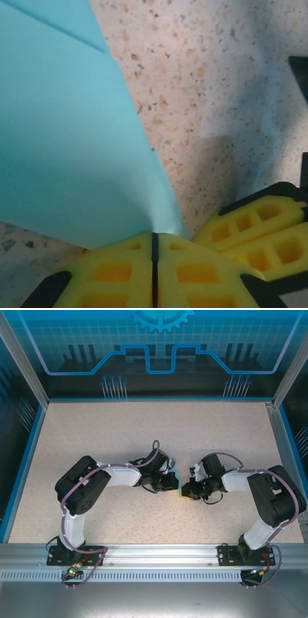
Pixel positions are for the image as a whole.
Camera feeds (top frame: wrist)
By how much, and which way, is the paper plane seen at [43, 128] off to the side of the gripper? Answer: Left: 28 mm.
